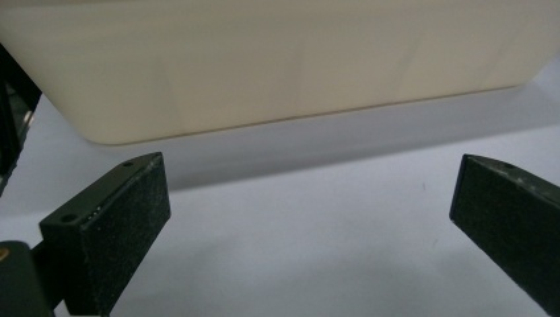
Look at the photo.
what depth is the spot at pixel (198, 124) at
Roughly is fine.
approximately 0.14 m
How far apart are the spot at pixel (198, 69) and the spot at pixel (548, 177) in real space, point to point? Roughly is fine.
approximately 0.17 m
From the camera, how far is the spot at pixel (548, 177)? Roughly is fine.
approximately 0.13 m
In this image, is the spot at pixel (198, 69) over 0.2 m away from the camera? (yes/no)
no
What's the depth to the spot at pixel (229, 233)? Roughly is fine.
approximately 0.11 m
